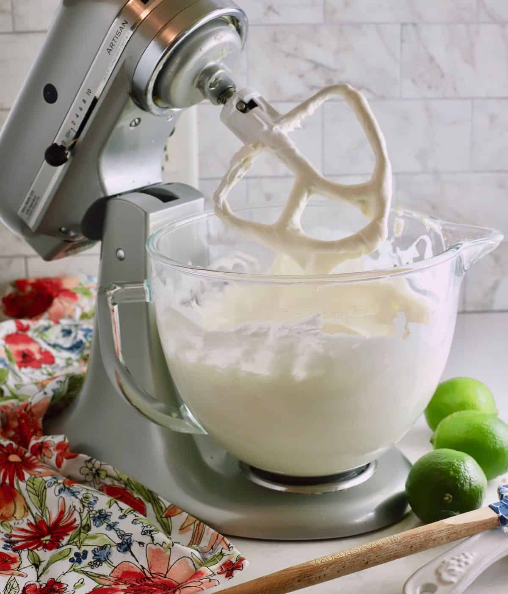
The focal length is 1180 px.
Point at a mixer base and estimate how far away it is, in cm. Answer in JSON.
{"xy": [227, 483], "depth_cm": 89.2}
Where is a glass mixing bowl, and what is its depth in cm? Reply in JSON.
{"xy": [302, 334], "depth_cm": 78.8}
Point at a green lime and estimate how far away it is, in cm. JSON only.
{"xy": [445, 485], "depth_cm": 83.5}
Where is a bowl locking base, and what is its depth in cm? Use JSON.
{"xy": [309, 480], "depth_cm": 87.7}
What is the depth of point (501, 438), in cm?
90.4
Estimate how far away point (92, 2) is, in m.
0.85
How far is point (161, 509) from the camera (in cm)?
87.9
